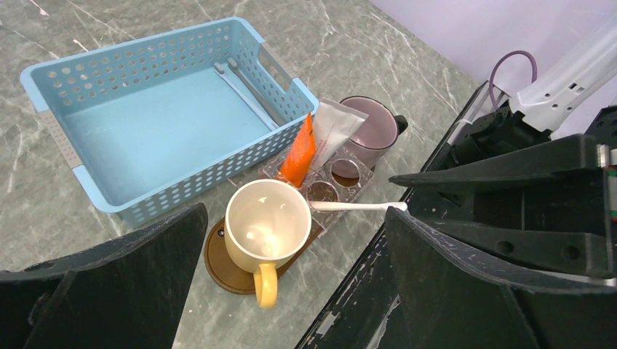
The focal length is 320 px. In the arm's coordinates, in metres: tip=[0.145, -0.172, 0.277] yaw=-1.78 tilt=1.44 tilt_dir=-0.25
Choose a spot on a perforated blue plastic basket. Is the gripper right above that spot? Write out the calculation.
Perforated blue plastic basket: at (157, 131)
Where the gripper would land: (240, 305)
Error right in the picture ≈ -0.143 m
Error up in the picture ≈ 0.221 m
Picture right, in the arm's axes = (cos(yaw), sin(yaw)) = (cos(-1.78), sin(-1.78)) = (-0.208, -0.978)
Picture up, in the arm's axes = (-sin(yaw), cos(yaw)) = (0.978, -0.208)
Move = error right × picture right + error up × picture up = -0.143 × (-0.208, -0.978) + 0.221 × (0.978, -0.208) = (0.246, 0.094) m
Goal = tip + move = (0.145, -0.172) + (0.246, 0.094) = (0.391, -0.078) m
Length of the move = √(0.246² + 0.094²) = 0.263 m
Lined up (within 0.02 m)? 0.263 ≥ 0.02, so no
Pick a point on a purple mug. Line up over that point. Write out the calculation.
Purple mug: at (373, 138)
Where the gripper would land: (240, 305)
Error right in the picture ≈ 0.152 m
Error up in the picture ≈ 0.215 m
Picture right, in the arm's axes = (cos(yaw), sin(yaw)) = (cos(-1.78), sin(-1.78)) = (-0.208, -0.978)
Picture up, in the arm's axes = (-sin(yaw), cos(yaw)) = (0.978, -0.208)
Move = error right × picture right + error up × picture up = 0.152 × (-0.208, -0.978) + 0.215 × (0.978, -0.208) = (0.179, -0.193) m
Goal = tip + move = (0.145, -0.172) + (0.179, -0.193) = (0.324, -0.365) m
Length of the move = √(0.179² + (-0.193)²) = 0.263 m
Already lined up (within 0.02 m)? 0.263 ≥ 0.02, so no
